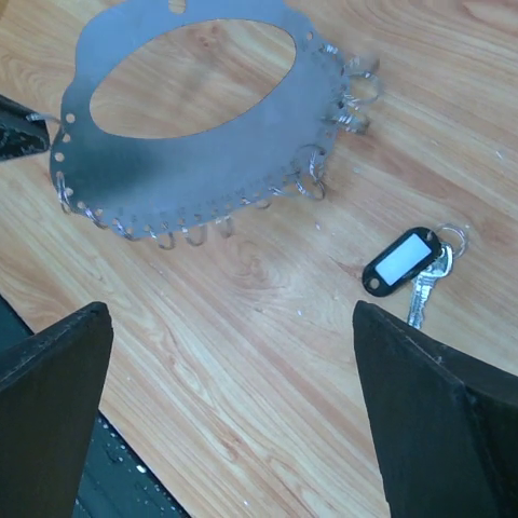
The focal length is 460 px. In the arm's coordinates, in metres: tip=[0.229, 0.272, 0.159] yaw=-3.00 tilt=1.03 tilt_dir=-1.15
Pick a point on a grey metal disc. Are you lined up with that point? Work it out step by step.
Grey metal disc: pixel (162, 186)
Where the gripper would land if lowered straight down: (327, 305)
Gap right in the image ≈ -0.067 m
Gap up in the image ≈ 0.064 m
Image right, in the arm's axes = (cos(yaw), sin(yaw)) = (cos(-3.00), sin(-3.00)) = (-0.990, -0.141)
Image up, in the arm's axes = (-sin(yaw), cos(yaw)) = (0.141, -0.990)
Move = gap right × image right + gap up × image up = -0.067 × (-0.990, -0.141) + 0.064 × (0.141, -0.990) = (0.075, -0.054) m
New position = tip + move = (0.229, 0.272) + (0.075, -0.054) = (0.304, 0.218) m
Length of the move = √(0.075² + (-0.054)²) = 0.092 m
Lined up (within 0.02 m)? 0.092 ≥ 0.02, so no
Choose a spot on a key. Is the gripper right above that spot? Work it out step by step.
Key: pixel (436, 272)
Where the gripper would land if lowered straight down: (327, 305)
Gap right in the image ≈ 0.062 m
Gap up in the image ≈ 0.018 m
Image right, in the arm's axes = (cos(yaw), sin(yaw)) = (cos(-3.00), sin(-3.00)) = (-0.990, -0.141)
Image up, in the arm's axes = (-sin(yaw), cos(yaw)) = (0.141, -0.990)
Move = gap right × image right + gap up × image up = 0.062 × (-0.990, -0.141) + 0.018 × (0.141, -0.990) = (-0.059, -0.027) m
New position = tip + move = (0.229, 0.272) + (-0.059, -0.027) = (0.170, 0.245) m
Length of the move = √((-0.059)² + (-0.027)²) = 0.065 m
Lined up (within 0.02 m)? 0.065 ≥ 0.02, so no
